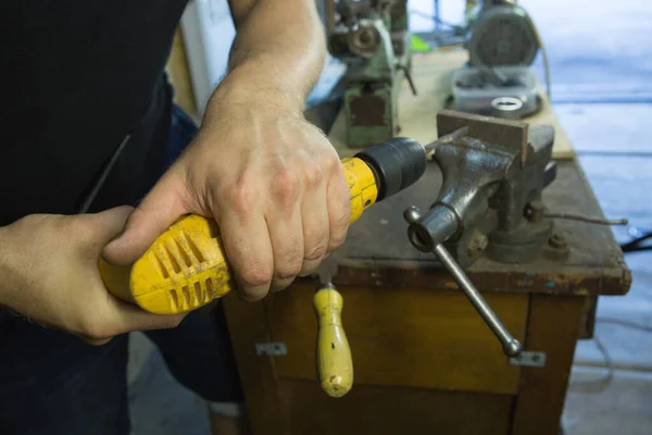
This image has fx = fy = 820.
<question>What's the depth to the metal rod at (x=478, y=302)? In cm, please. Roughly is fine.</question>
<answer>88 centimeters, roughly.</answer>
